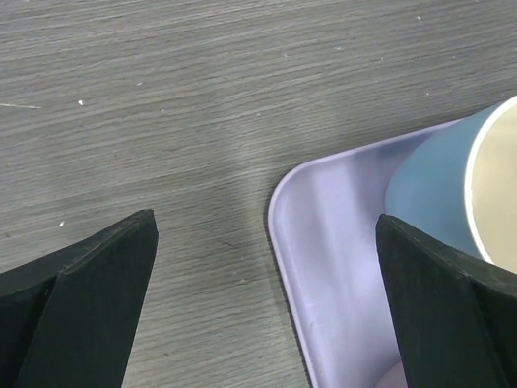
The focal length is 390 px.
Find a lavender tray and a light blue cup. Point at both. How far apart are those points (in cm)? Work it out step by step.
Lavender tray: pixel (326, 204), depth ~ 23.5 cm
Light blue cup: pixel (429, 189), depth ~ 16.5 cm
Gap in the image plane ~ 3.6 cm
Depth gap = 23.5 - 16.5 = 7.0 cm
Straight-line distance = sqrt(gap in the image plane**2 + depth gap**2) = sqrt(3.6**2 + 7.0**2) = 7.9 cm
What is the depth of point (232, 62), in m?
0.242
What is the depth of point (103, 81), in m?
0.233
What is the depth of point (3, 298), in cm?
6.5
